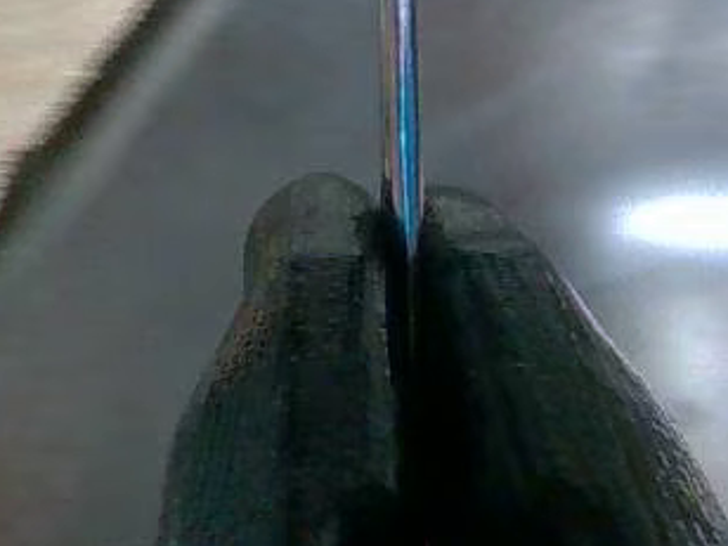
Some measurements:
1. Which sits closer to the camera, the surface at (308, 329) or the surface at (665, 53), in this frame?
the surface at (308, 329)
2. Which sits closer to the camera, the surface at (606, 50) or the surface at (310, 221), in this frame?
the surface at (310, 221)
3. Which sits closer to the camera, the surface at (670, 440) or the surface at (559, 228), in this frame?
the surface at (670, 440)
4. The surface at (388, 232): less than 14 centimeters from camera? Write 1 for yes and 0 for no.
1
5. How far do you reckon the surface at (310, 221) is from the surface at (665, 53)?
24 centimeters
